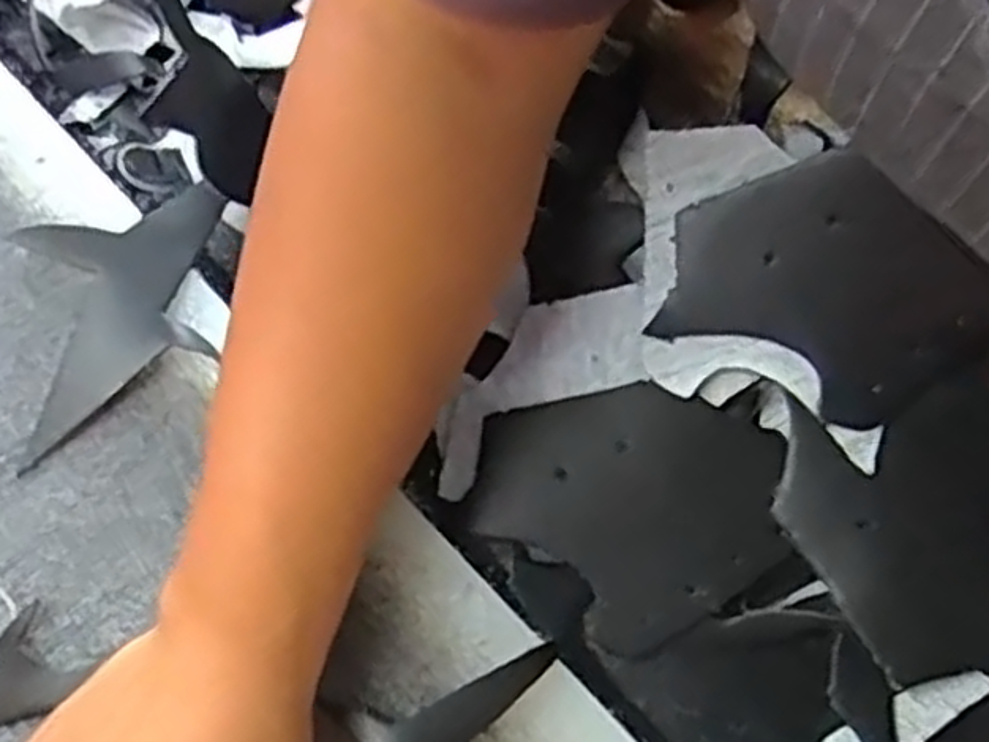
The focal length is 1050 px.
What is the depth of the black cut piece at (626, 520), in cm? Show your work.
Opposite edges: (465, 520), (773, 520)
Physical size ≈ 11.9 cm
Apparent size = 773 - 465 = 308 px
Distance = focal length · physical size / apparent size = 1050 · 11.9 / 308 = 40.6 cm
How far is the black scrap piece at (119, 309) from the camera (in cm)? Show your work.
Opposite edges: (209, 184), (19, 473)
Physical size ≈ 13.3 cm
Apparent size = √((209 - 19)² + (473 - 184)²) = 346 px
Distance = focal length · physical size / apparent size = 1050 · 13.3 / 346 = 40.4 cm
